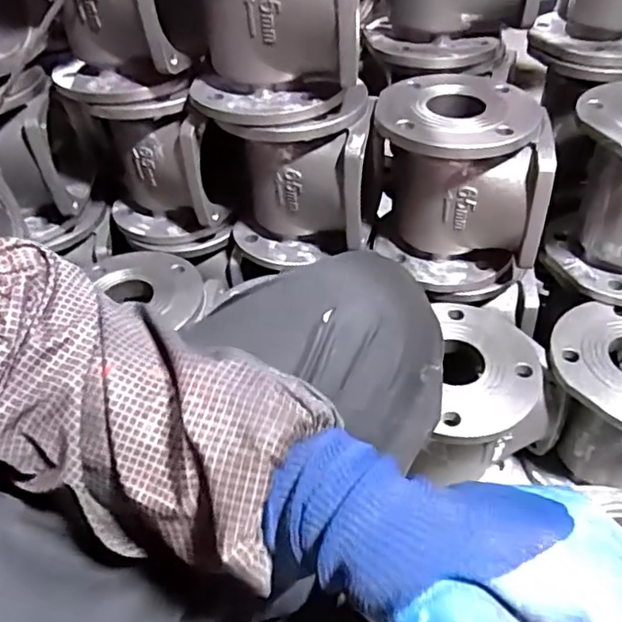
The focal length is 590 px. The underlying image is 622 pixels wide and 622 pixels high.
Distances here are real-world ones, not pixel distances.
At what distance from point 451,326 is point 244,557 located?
1.560 feet

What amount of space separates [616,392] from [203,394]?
0.491m

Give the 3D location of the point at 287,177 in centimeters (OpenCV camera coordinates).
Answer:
(-2.6, -15.3, 67.1)

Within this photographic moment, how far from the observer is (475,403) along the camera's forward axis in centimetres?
60.0

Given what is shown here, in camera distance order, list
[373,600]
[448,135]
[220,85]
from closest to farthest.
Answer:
1. [373,600]
2. [448,135]
3. [220,85]

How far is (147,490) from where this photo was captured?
0.260 metres

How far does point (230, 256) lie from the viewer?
0.810 m

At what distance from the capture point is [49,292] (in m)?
0.292

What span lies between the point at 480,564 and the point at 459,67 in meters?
0.624

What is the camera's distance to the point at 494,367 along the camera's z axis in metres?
0.621

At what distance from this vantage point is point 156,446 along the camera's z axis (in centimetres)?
26.4

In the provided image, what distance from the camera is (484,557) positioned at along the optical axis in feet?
0.665

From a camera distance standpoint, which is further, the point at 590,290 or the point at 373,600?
the point at 590,290

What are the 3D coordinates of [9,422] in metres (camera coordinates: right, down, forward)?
(-0.132, 0.048, 0.275)

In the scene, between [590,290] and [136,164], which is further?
[136,164]

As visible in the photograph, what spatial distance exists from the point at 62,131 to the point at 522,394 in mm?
692

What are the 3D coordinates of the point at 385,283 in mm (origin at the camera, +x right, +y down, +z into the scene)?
(44, -17, 349)

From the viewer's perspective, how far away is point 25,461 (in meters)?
0.286

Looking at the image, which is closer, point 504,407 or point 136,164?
point 504,407

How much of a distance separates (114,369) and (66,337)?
0.029 m

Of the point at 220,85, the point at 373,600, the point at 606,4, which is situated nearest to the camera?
the point at 373,600

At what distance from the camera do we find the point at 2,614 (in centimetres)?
31.1

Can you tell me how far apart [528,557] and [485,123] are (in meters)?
0.490
